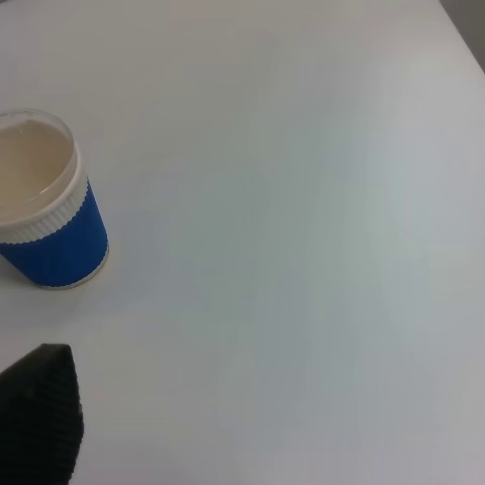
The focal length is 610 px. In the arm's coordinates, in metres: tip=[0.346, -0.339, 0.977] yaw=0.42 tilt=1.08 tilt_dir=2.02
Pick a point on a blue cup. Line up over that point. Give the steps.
Blue cup: at (37, 212)
Going straight down, the gripper lands: below the picture
Error right in the picture ≈ -0.152 m
Error up in the picture ≈ 0.175 m
Picture right, in the arm's axes = (cos(yaw), sin(yaw)) = (cos(0.42), sin(0.42)) = (0.913, 0.408)
Picture up, in the arm's axes = (-sin(yaw), cos(yaw)) = (-0.408, 0.913)
Move = error right * picture right + error up * picture up = -0.152 * (0.913, 0.408) + 0.175 * (-0.408, 0.913) = (-0.210, 0.098) m
New position = tip + move = (0.346, -0.339) + (-0.210, 0.098) = (0.136, -0.241) m
Length of the move = sqrt((-0.210)^2 + 0.098^2) = 0.232 m
Lined up to begin with (within 0.02 m)? 0.232 >= 0.02, so no
